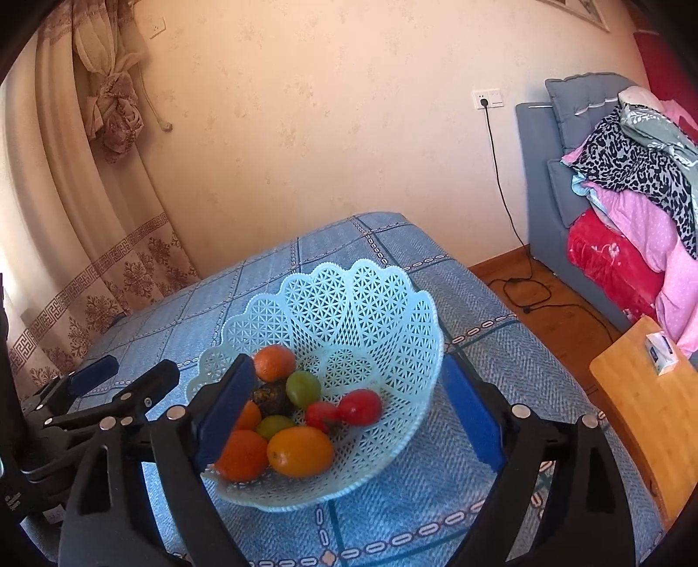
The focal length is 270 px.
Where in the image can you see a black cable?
(523,292)

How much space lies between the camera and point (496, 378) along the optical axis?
0.168 meters

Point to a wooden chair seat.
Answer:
(645,401)

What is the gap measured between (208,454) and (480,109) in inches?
54.73

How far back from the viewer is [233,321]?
10.18 inches

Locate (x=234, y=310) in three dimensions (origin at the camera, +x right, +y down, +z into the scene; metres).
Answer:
(-0.169, 0.037, 0.381)

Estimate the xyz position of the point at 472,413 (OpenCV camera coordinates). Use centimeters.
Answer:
(4.4, 4.5, 7.9)

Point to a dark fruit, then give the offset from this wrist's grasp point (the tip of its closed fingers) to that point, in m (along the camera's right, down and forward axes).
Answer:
(271, 397), offset (-0.061, 0.053, 0.067)

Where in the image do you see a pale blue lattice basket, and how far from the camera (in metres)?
[371, 314], 0.236 metres

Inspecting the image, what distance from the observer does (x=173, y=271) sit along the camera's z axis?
3.410 feet

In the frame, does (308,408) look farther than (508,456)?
Yes

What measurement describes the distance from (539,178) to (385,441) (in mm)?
1411

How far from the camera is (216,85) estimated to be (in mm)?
761

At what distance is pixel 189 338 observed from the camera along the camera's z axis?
14.07 inches

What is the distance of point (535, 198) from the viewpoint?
109.2 centimetres

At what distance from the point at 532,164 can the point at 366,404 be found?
141.8 cm

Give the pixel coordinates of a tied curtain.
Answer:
(109,109)

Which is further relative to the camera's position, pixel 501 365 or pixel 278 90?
pixel 278 90

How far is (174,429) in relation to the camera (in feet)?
0.197

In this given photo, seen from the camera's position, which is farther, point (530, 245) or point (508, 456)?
point (530, 245)

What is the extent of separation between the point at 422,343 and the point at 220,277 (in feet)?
1.565

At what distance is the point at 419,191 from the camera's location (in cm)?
110.9
